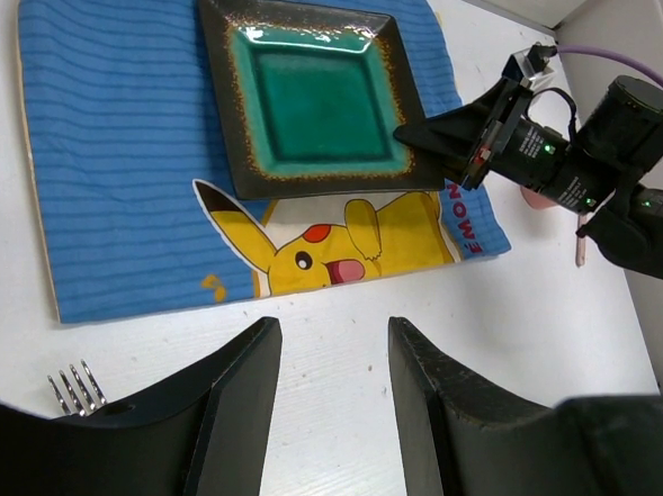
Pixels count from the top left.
Question: Where does the plate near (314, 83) sit, left or right, with respect to the gripper?
Answer: left

Question: how far till the fingertips are even with the plate
Report lengths in cm. Leave out the unit.
Answer: 32.1

